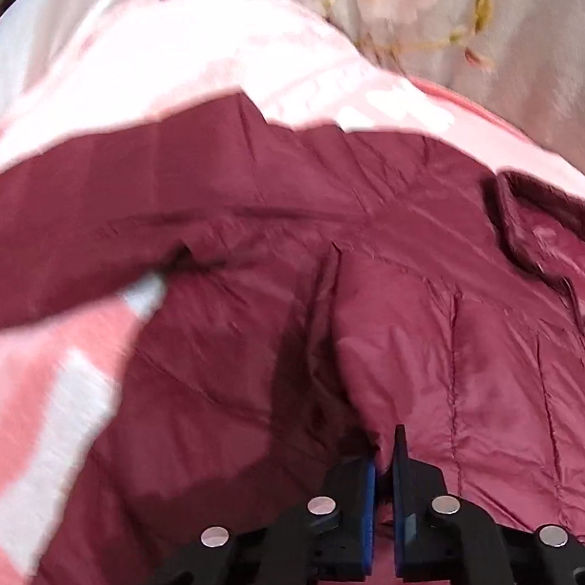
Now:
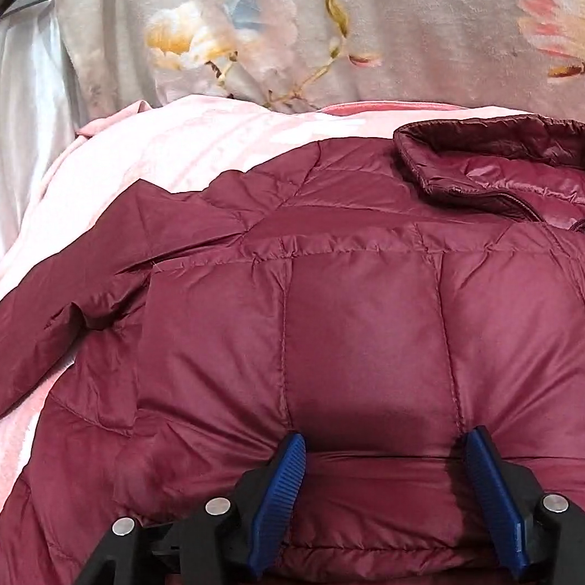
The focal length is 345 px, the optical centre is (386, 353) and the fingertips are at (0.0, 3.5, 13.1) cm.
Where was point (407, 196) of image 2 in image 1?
[492, 240]
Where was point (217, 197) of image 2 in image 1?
[326, 156]
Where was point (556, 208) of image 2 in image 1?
[583, 291]
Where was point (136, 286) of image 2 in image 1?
[248, 237]
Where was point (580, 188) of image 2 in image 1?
out of view
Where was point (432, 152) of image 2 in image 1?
[515, 199]
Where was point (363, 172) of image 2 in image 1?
[462, 196]
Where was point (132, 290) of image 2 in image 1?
[242, 240]
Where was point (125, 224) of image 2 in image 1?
[226, 144]
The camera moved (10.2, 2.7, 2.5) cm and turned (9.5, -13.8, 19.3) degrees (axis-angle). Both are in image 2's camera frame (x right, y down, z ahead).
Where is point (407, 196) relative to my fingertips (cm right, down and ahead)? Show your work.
Same point in image 1: (492, 240)
Lens distortion: large, but it has little effect on this depth
With the camera's turn undone = (492, 240) rotated by (-9.5, 13.8, -19.3) degrees = (545, 249)
Disparity in x = 545 − 407 = 138 px
Pixels from centre = 545 − 386 = 159 px
Depth = (focal length × move right − pixels from centre × move ahead) ÷ disparity = (345 × 10.2 − 159 × 2.5) ÷ 138 = (3519 − 397.5) ÷ 138 = 3121.5 ÷ 138 = 22.6 cm
Right of the camera ≈ 1.5 cm
Down from the camera ≈ -11.1 cm
Offset = (right, down, depth) − fingertips = (1.5, -11.1, 22.6) − (0.0, 3.5, 13.1) = (1.5, -14.6, 9.5) cm
Between the fingers? no
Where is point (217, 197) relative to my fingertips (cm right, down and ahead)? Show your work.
Same point in image 1: (326, 156)
Lens distortion: too large to triangulate
Depth ≈ 22.2 cm
Right of the camera ≈ -13.0 cm
Down from the camera ≈ -11.9 cm
Offset = (right, down, depth) − fingertips = (-13.0, -11.9, 22.2) − (0.0, 3.5, 13.1) = (-13.0, -15.4, 9.1) cm
Between the fingers? no
